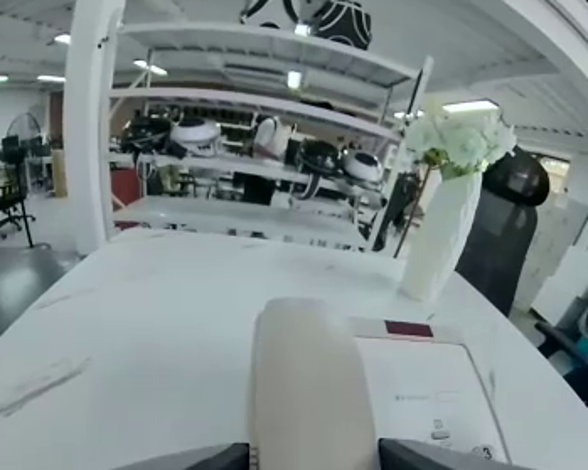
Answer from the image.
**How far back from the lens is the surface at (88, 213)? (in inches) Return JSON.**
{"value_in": 63}

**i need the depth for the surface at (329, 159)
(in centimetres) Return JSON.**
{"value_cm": 171}

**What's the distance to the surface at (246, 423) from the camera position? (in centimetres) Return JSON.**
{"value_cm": 14}

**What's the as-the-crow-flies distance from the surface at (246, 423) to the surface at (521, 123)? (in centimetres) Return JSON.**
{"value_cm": 510}

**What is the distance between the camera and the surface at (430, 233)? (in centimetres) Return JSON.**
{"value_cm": 33}

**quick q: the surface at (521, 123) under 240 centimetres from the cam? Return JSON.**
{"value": false}

